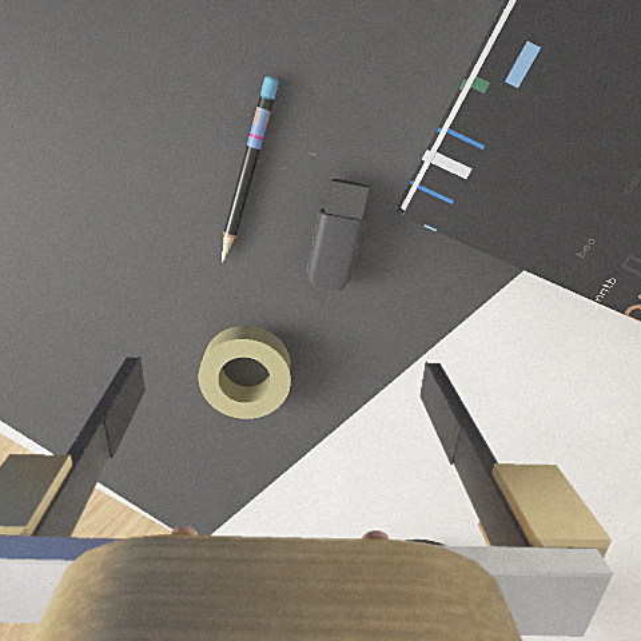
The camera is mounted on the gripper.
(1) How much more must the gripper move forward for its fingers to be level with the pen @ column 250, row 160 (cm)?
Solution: Approximately 11.7 centimetres.
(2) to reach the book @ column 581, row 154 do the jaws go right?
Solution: Yes.
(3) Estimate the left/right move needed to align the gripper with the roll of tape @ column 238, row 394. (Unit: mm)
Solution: 28 millimetres left.
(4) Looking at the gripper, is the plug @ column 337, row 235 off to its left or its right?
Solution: Right.
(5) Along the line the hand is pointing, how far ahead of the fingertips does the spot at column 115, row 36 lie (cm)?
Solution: Approximately 12.6 centimetres.
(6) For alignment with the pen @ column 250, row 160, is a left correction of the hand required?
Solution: Yes.
